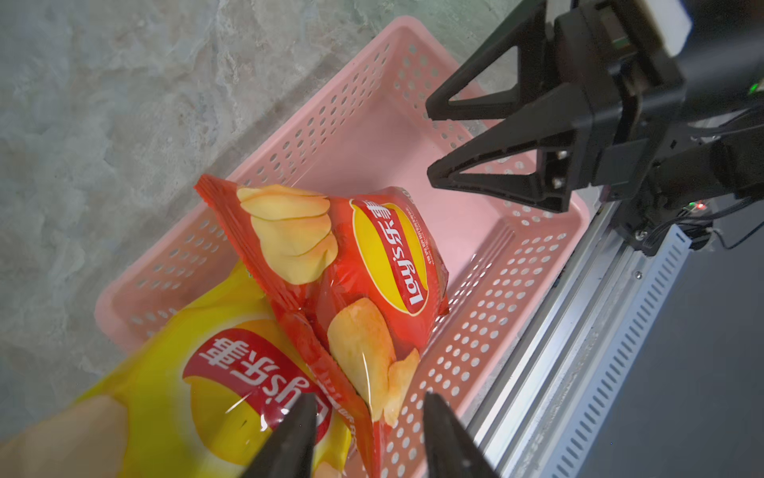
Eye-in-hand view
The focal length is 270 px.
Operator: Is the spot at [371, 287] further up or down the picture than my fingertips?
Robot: up
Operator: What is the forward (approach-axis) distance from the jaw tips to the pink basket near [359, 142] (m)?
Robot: 0.26 meters
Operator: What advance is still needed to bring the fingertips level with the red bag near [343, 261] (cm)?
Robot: 7 centimeters
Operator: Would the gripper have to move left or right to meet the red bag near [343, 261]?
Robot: left
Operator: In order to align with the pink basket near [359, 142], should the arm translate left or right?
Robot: left
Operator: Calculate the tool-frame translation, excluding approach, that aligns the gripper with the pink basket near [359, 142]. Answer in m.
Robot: left 0.01 meters / up 0.05 meters
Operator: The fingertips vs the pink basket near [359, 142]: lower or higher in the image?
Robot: lower
